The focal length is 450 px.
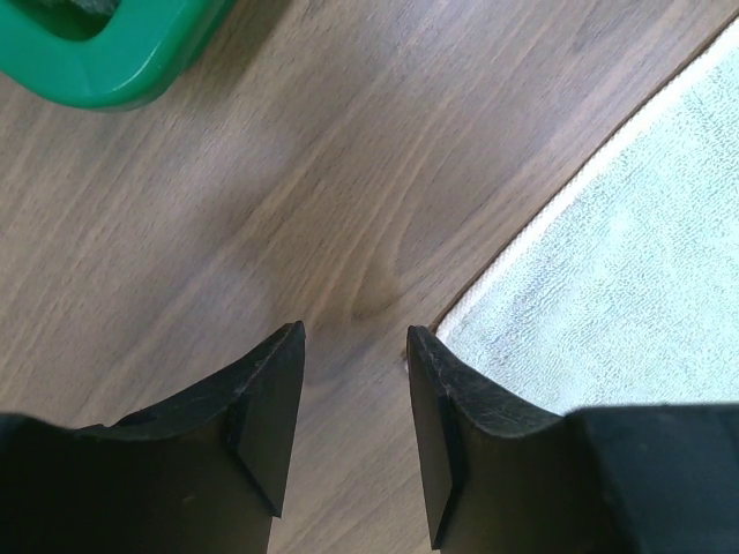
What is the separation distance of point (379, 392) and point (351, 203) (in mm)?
75

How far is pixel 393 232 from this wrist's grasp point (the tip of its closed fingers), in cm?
3.9

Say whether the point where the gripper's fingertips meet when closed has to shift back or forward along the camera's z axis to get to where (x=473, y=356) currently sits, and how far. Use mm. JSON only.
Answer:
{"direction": "forward", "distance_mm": 28}

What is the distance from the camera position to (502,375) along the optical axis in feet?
0.593

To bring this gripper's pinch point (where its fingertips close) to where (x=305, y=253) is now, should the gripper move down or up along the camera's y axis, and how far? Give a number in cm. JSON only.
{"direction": "up", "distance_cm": 2.7}

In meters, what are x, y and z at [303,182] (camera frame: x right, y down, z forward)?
(-0.024, -0.034, 0.154)

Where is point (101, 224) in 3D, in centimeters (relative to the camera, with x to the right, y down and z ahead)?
(-9.2, -2.0, 15.2)

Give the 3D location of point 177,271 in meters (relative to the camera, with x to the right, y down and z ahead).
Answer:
(-0.069, -0.004, 0.159)

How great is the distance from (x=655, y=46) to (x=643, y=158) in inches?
1.43

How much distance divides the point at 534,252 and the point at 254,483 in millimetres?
126

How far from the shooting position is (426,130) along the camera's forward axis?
15.2 cm

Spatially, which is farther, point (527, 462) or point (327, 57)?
point (327, 57)

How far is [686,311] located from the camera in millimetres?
179

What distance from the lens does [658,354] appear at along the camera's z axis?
184mm

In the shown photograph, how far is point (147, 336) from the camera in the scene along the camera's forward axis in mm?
164

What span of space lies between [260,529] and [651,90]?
17.9 centimetres

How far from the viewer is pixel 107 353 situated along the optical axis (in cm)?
16.5

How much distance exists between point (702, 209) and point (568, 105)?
67 mm

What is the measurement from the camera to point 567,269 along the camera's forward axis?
0.170m

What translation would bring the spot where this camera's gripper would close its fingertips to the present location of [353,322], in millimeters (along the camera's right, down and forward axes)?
(-1, -2, 20)

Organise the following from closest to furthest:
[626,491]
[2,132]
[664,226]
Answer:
[626,491] → [2,132] → [664,226]

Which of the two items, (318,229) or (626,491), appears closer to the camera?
(626,491)

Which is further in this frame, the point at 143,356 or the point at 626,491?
the point at 143,356

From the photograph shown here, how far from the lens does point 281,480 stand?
0.368 feet

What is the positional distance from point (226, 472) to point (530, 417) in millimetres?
50

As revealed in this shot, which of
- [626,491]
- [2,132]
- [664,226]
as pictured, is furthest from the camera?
[664,226]

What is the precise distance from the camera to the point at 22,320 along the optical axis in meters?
0.159
